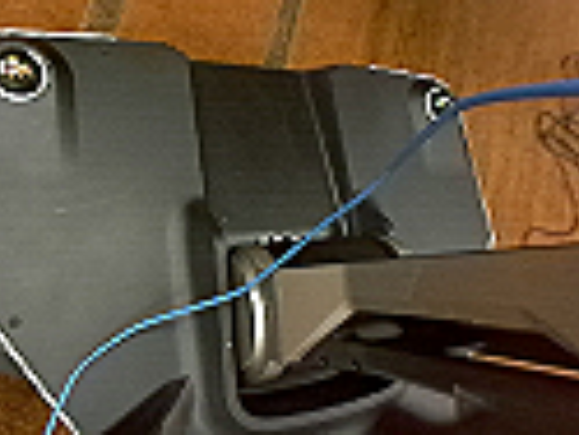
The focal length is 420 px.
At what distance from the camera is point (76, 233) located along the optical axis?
0.373 m

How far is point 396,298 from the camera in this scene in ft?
0.897

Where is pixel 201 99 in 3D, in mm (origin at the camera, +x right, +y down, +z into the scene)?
(-107, -143, 501)

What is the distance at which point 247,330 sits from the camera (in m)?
0.376

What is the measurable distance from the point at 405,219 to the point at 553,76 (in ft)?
3.347

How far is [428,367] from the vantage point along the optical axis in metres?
0.266

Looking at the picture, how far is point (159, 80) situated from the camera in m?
0.440

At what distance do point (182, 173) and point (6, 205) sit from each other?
16.2 centimetres

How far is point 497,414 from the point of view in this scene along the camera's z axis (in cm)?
20.0

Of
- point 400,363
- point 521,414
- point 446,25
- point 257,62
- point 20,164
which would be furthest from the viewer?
point 446,25

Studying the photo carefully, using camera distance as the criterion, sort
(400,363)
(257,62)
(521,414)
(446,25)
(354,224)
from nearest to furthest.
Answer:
(521,414)
(400,363)
(354,224)
(257,62)
(446,25)

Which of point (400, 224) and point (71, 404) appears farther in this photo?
point (400, 224)

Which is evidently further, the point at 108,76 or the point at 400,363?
the point at 108,76

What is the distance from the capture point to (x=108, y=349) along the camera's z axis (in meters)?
0.361

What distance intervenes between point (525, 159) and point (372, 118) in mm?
794

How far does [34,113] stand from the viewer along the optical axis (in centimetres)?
37.9

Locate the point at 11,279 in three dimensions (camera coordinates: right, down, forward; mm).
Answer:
(-241, 54, 346)

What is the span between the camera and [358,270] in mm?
302

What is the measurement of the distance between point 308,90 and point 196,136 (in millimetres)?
204

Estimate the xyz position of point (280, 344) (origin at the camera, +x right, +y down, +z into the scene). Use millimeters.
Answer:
(-9, 111, 365)

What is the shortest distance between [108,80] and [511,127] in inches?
42.42

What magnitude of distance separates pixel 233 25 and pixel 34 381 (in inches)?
28.10
